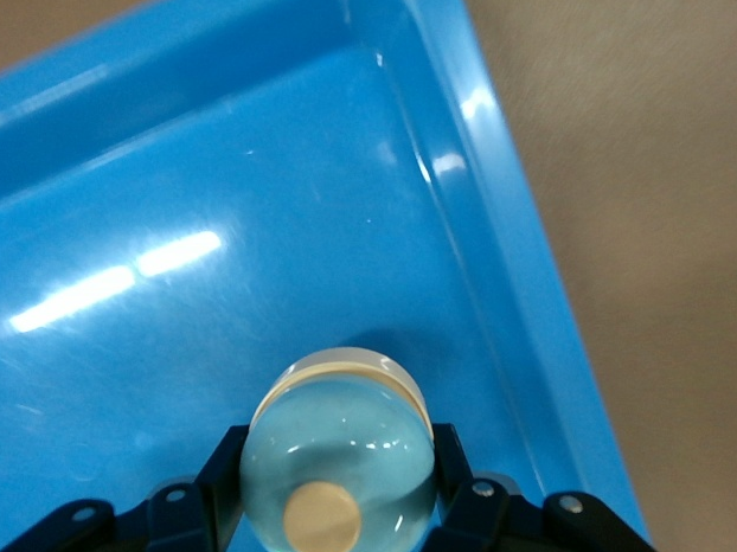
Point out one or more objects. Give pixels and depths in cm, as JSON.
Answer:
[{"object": "light-blue domed bell", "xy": [340, 447], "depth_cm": 12.2}]

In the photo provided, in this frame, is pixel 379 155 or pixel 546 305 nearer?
pixel 546 305

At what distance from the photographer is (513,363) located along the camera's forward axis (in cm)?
15.6

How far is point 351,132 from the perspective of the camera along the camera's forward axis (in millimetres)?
162

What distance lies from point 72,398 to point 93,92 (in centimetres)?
12.2

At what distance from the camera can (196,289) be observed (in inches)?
6.92

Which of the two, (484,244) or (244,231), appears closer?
(484,244)

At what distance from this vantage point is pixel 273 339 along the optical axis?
0.577ft

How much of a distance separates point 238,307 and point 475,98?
0.111 meters

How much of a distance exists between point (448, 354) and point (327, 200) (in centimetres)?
7.2

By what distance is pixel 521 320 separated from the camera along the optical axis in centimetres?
14.0

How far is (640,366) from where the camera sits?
0.549 feet

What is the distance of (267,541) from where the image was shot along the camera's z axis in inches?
4.88

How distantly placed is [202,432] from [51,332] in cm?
7.3

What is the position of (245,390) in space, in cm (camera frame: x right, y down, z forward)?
(-4.8, 4.5, 18.0)

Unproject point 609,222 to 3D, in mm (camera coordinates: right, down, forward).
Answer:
(86, -19, 163)

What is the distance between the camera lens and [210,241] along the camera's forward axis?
0.566 ft

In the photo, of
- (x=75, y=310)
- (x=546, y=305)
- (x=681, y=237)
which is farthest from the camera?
(x=75, y=310)
